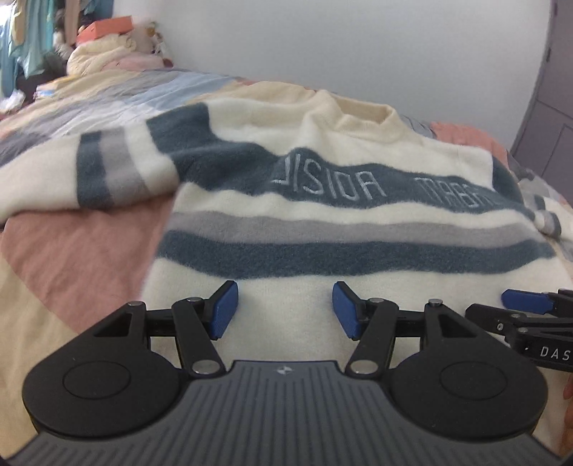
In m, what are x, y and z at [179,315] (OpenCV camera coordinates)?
(-0.038, 0.031, 0.084)

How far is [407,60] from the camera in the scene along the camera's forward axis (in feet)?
4.137

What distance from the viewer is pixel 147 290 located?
0.145 meters

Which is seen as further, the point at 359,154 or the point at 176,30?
the point at 176,30

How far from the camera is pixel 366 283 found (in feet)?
0.547

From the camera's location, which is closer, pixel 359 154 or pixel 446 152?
pixel 359 154

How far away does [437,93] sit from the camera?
1.334 metres

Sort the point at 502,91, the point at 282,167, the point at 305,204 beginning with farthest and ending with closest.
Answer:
the point at 502,91 > the point at 282,167 > the point at 305,204

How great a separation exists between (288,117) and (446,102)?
1.485 metres

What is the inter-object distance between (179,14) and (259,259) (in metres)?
1.927

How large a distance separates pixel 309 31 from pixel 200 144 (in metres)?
1.459

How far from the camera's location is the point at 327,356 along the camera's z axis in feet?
0.402

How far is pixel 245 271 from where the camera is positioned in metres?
0.169

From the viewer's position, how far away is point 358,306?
0.104m

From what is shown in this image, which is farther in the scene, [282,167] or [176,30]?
[176,30]

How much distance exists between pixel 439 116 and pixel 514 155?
676 millimetres

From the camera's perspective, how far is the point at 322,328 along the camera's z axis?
0.448 ft

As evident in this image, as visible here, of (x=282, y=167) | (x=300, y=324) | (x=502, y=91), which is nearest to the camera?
(x=300, y=324)

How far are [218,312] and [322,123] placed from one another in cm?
35.5

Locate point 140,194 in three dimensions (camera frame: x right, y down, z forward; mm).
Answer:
(-136, -28, 217)

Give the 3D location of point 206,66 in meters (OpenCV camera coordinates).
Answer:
(-0.547, -1.040, 1.487)

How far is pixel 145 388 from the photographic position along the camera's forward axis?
47 mm

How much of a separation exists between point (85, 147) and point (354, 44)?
5.041 ft
